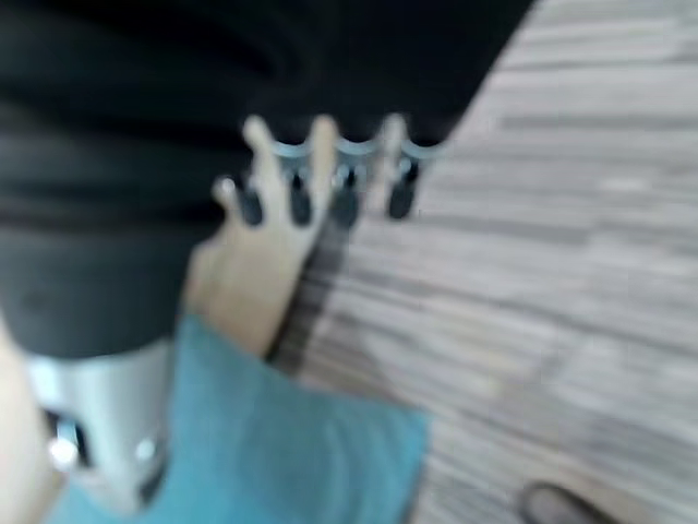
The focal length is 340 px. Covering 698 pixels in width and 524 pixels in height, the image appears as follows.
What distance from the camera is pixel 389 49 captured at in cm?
6.2

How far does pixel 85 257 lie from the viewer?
0.066 metres

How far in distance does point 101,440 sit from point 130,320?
41mm

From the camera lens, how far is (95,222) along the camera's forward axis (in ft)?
0.205

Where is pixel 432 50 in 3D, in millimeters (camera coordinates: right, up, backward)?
(19, 42, -64)

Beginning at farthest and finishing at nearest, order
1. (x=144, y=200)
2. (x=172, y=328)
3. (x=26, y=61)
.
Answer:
(x=172, y=328), (x=144, y=200), (x=26, y=61)

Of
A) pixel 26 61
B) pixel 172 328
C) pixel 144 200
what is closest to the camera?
pixel 26 61

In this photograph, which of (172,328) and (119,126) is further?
(172,328)

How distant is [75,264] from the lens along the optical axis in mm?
67

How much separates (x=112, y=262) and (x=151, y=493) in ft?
0.323

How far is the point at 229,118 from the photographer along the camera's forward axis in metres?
0.061

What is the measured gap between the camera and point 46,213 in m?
0.060

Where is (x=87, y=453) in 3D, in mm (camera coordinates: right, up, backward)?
(-68, -49, -96)

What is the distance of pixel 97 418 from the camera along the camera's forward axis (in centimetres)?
9.1

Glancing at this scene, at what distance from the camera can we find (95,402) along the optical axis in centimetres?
8.9

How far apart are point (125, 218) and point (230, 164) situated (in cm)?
2.2

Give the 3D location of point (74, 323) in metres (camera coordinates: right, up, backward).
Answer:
(-0.057, -0.010, -0.076)

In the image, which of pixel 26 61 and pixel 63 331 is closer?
pixel 26 61

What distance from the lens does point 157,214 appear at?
0.217 ft

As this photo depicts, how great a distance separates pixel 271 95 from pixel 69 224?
43mm

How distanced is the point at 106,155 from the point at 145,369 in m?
0.058
